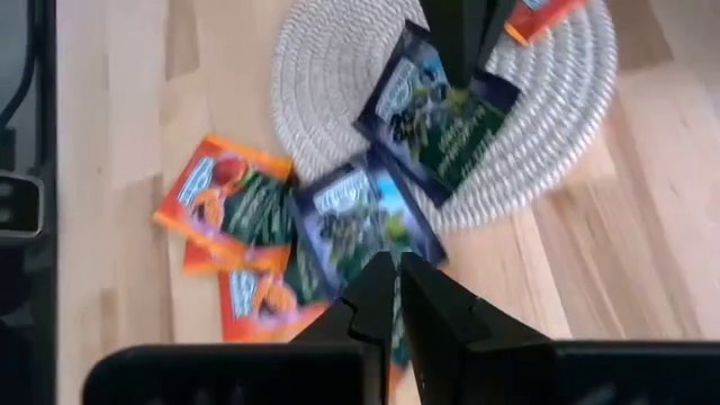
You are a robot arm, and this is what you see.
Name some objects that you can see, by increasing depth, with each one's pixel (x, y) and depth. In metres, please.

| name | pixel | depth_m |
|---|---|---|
| orange tea packet | [255, 306] | 0.206 |
| orange tea packet | [230, 199] | 0.219 |
| white woven placemat | [330, 55] | 0.227 |

